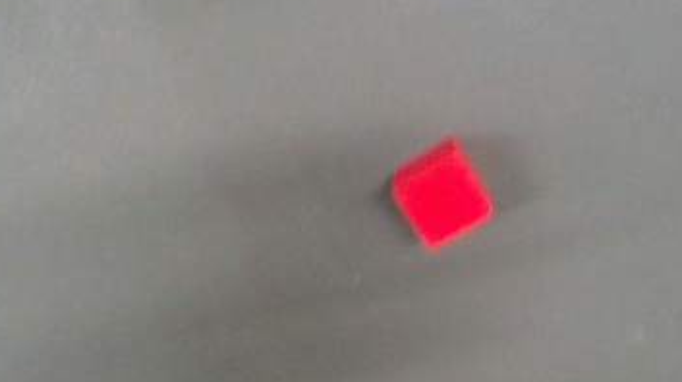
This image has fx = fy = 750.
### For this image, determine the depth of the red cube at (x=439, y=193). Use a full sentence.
The red cube at (x=439, y=193) lies at roughly 359 millimeters from the camera.

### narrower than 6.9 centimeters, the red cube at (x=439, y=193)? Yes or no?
yes

